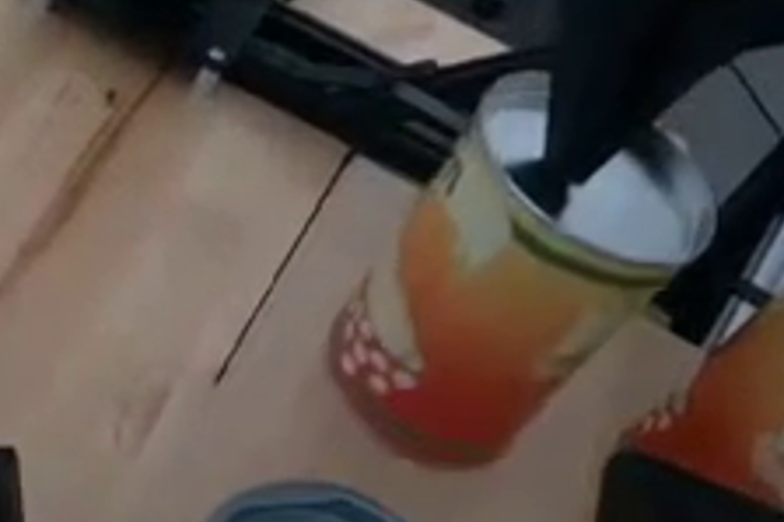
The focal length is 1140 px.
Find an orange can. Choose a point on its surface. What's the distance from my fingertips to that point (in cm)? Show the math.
Where the fingertips would meet: at (330, 513), depth: about 11.0 cm
Orange can: at (516, 306), depth: about 31.6 cm
Ahead = object depth - fingertip depth = 31.6 - 11.0 = 20.6 cm
Right of the fingertips: about 7.1 cm
Down from the fingertips: about -2.1 cm
Total distance = sqrt(ahead^2 + right^2 + down^2) = sqrt(20.6^2 + 7.1^2 + (-2.1)^2) = 21.9 cm
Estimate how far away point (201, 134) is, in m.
0.648
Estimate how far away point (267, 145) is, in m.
0.661
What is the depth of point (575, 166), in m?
0.284
